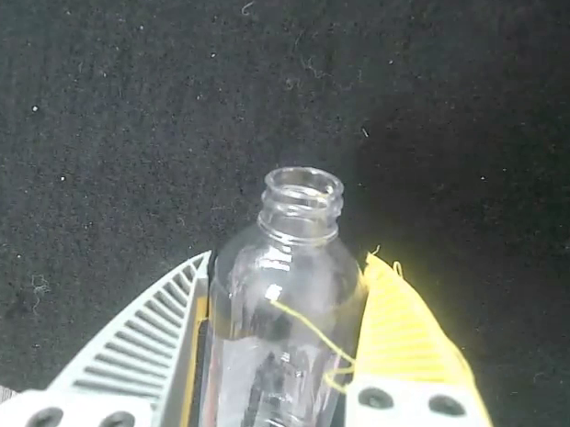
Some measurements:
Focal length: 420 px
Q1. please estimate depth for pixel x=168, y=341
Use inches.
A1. 3.7in

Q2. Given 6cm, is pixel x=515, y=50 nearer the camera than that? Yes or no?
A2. no

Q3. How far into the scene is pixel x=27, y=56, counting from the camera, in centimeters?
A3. 16.6cm

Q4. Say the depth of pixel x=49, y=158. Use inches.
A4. 7.0in

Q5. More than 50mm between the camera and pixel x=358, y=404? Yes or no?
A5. yes

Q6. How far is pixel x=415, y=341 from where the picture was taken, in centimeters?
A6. 9.7cm

